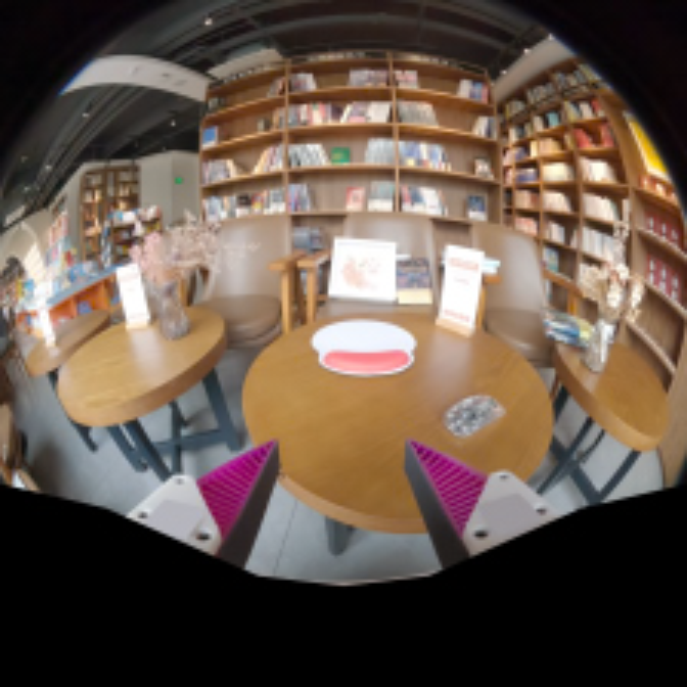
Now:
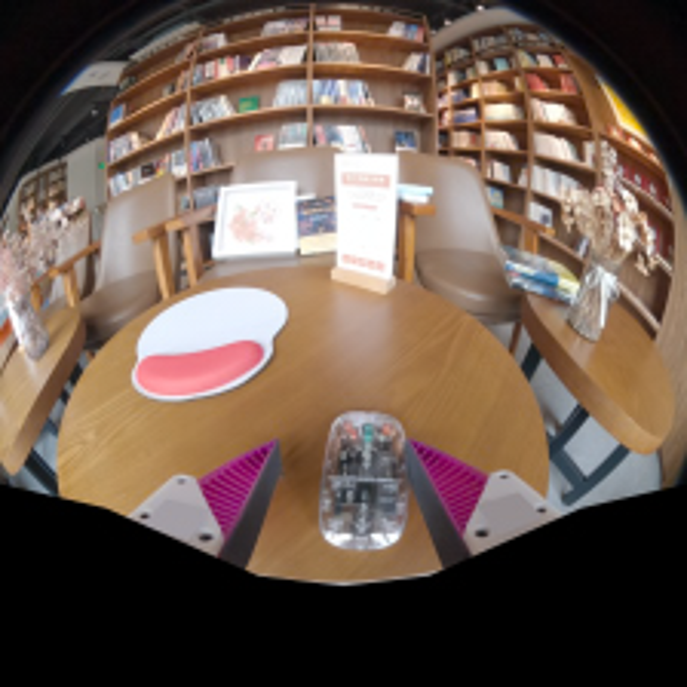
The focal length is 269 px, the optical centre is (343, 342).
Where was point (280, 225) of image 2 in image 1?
[383, 277]
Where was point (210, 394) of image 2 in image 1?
[382, 373]
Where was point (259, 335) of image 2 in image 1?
[403, 348]
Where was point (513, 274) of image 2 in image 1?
[549, 328]
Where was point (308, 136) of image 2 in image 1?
[395, 195]
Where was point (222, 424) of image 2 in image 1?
[394, 387]
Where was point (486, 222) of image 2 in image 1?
[539, 288]
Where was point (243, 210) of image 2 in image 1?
[353, 260]
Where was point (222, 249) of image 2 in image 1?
[335, 290]
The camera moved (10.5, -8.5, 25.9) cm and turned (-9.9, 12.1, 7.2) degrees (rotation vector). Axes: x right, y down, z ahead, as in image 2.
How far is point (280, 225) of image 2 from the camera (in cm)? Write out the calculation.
Same point in image 1: (383, 277)
Lens distortion: too large to triangulate
Depth by eye ≈ 86.8 cm
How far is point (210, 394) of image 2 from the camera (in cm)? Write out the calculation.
Same point in image 1: (382, 373)
Lens distortion: too large to triangulate
Depth by eye ≈ 25.1 cm
